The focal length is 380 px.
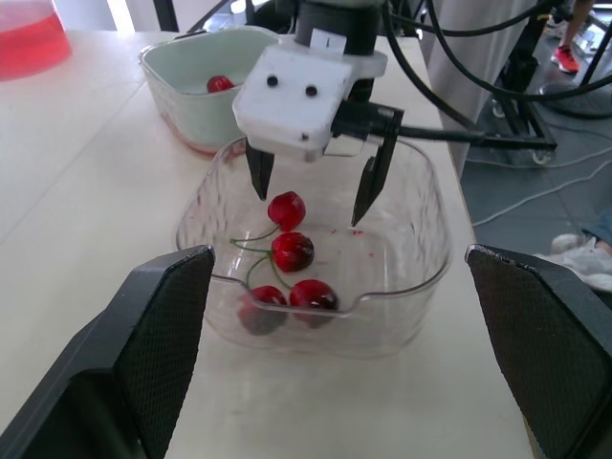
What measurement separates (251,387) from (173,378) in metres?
0.160

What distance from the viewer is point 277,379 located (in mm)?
222

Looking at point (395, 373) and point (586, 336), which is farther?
point (395, 373)

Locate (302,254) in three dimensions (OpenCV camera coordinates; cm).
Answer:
(-0.4, 1.8, 26.9)

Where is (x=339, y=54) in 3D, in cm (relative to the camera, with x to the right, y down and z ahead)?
(1.7, -9.4, 20.2)

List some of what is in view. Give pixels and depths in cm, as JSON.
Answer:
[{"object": "colander", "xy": [190, 100], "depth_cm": 32.8}]

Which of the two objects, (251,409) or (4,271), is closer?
(251,409)

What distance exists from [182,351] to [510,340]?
6.9 centimetres

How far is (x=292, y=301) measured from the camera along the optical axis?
9.65 inches

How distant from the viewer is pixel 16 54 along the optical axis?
0.508 m

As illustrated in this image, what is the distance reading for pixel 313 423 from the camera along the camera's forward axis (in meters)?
0.205

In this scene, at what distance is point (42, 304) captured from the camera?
0.857ft

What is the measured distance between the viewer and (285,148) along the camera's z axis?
0.172 meters

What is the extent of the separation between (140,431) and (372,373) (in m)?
0.183

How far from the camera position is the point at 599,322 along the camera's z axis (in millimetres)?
62

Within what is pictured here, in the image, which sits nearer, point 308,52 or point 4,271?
point 308,52

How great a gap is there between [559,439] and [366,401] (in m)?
0.160

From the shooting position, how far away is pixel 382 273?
27.6 centimetres
